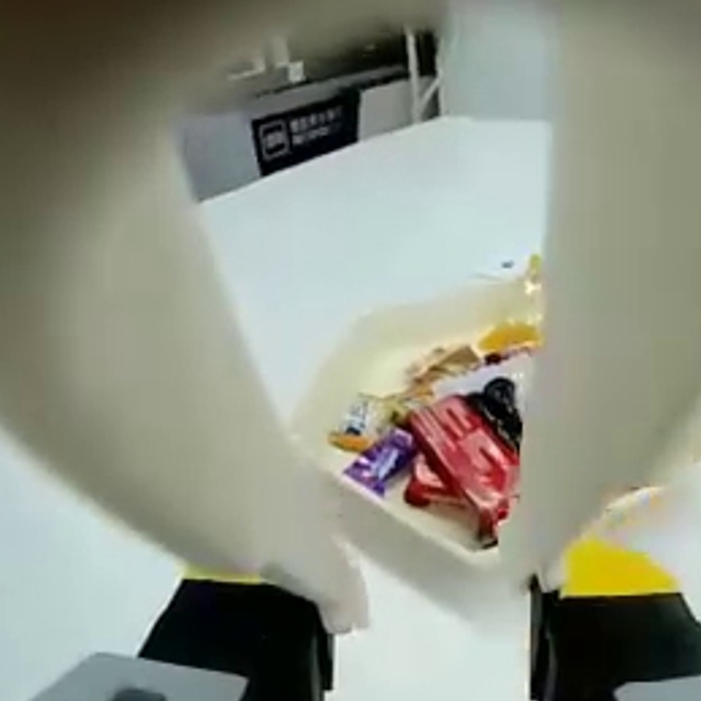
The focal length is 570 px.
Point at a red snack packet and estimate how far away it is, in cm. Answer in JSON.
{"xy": [464, 453], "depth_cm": 23.1}
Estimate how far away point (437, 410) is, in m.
0.256
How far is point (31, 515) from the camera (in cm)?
24.4
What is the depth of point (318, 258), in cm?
53.7
